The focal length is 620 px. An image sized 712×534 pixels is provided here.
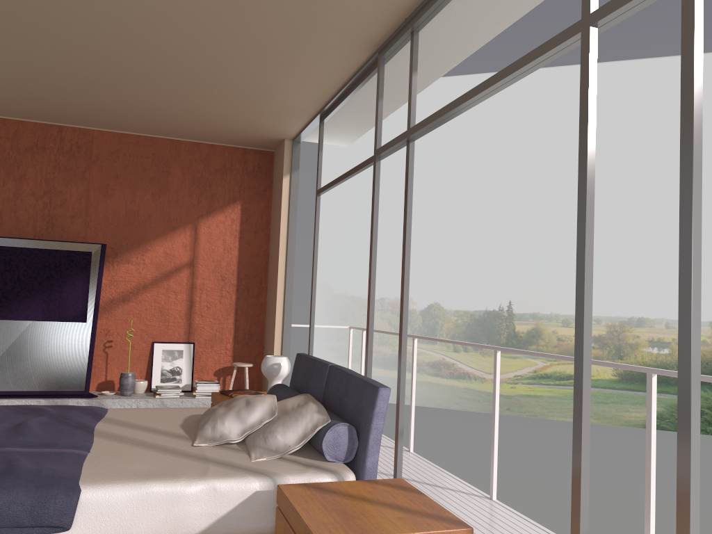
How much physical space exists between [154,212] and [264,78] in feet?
8.59

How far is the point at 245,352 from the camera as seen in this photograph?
23.8 feet

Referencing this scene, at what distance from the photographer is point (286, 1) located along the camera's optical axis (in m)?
3.77

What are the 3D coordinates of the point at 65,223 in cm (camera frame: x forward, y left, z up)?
(669, 315, 47)

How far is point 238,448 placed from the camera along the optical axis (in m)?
3.13

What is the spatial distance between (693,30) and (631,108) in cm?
2195

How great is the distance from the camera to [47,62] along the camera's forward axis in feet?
16.2

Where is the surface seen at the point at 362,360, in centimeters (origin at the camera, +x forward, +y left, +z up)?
(664, -7, -101)

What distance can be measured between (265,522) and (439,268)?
21170 millimetres

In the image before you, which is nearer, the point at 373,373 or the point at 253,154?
the point at 253,154

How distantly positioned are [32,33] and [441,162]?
20.3 metres

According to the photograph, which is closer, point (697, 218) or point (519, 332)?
point (697, 218)

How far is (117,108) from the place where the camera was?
239 inches

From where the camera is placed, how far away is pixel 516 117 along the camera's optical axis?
22861 mm

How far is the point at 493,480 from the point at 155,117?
15.6ft

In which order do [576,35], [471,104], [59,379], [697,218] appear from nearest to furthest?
1. [697,218]
2. [576,35]
3. [471,104]
4. [59,379]

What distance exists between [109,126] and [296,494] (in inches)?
217

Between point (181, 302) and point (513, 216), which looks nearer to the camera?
point (181, 302)

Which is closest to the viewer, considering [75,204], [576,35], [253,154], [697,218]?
[697,218]

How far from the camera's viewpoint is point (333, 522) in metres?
2.13

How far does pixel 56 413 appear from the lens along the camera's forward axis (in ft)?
12.1

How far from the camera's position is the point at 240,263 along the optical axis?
7.28 meters

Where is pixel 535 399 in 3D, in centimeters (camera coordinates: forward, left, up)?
(2188, -638, -470)
